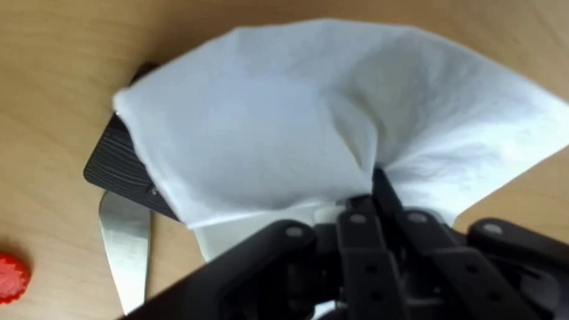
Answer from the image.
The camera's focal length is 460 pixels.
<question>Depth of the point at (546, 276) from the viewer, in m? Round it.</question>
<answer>Approximately 0.11 metres</answer>
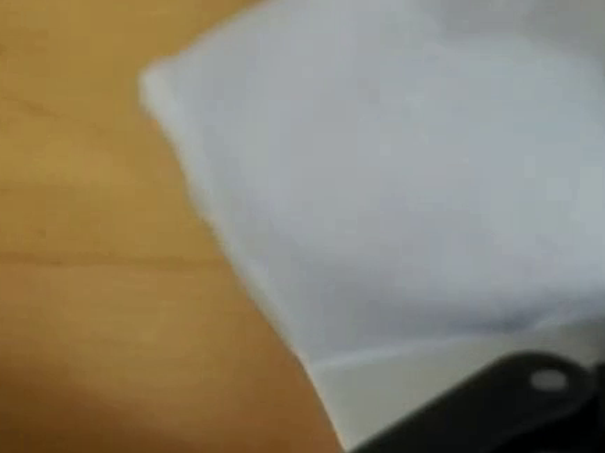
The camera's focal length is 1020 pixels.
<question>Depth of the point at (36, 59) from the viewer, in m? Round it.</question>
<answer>Approximately 0.20 metres</answer>
